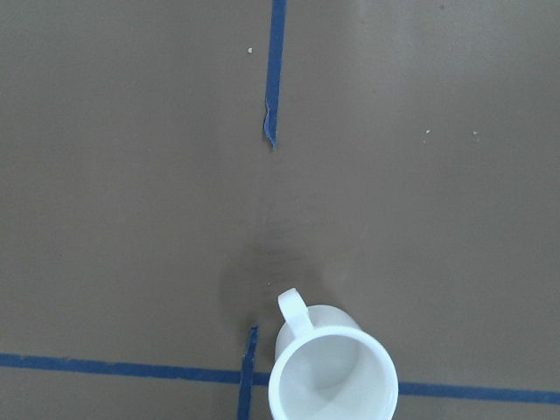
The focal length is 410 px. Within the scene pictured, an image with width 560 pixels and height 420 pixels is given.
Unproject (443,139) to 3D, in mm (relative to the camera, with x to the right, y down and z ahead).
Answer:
(121, -54, 302)

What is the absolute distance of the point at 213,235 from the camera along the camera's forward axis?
29.8cm

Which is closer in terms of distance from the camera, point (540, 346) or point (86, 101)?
point (86, 101)

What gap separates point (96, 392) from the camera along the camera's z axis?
0.984 feet

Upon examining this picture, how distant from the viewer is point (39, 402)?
0.30m

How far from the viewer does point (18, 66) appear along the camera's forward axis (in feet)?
0.94

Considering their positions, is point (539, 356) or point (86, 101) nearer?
point (86, 101)

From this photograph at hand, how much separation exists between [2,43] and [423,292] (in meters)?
0.35

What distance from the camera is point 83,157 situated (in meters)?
0.29

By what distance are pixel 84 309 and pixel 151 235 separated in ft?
0.24

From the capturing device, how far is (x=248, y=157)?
29.7cm

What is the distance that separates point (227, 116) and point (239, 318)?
5.85 inches

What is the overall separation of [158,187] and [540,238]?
288 millimetres

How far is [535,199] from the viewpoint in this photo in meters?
0.31

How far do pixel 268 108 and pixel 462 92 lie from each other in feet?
0.47

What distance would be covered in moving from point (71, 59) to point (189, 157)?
4.25 inches

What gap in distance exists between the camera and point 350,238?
11.91 inches

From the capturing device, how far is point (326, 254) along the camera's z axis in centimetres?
30.2

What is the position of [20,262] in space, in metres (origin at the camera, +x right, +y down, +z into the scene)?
(-0.188, 0.036, 0.294)

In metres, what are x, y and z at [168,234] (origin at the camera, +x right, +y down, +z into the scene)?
(-0.082, 0.016, 0.297)
